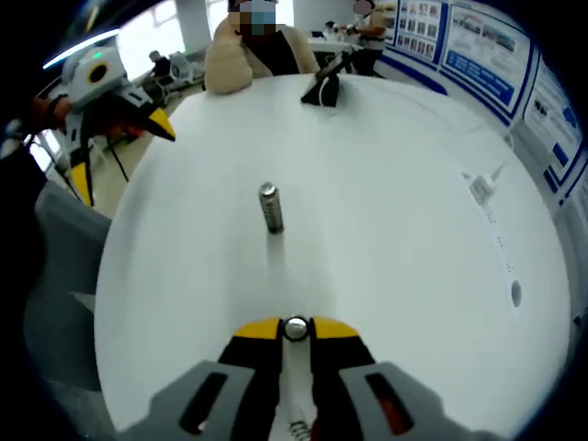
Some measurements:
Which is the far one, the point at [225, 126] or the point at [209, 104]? Of the point at [225, 126] and the point at [209, 104], the camera is farther from the point at [209, 104].
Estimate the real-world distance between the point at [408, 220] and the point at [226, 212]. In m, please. The Euclidean distance from the point at [408, 220] to the point at [226, 212] measures 0.198m.
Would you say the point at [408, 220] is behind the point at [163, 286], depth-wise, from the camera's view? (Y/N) Y
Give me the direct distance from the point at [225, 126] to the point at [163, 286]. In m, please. The distance separating the point at [225, 126] and the point at [163, 286] is roughly 0.279m.
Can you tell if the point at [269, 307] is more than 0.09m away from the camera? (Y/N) Y
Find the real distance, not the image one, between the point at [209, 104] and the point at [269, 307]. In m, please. The point at [209, 104] and the point at [269, 307] are 0.473m apart.
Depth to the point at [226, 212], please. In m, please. The camera is separated from the point at [226, 212] by 0.198m.
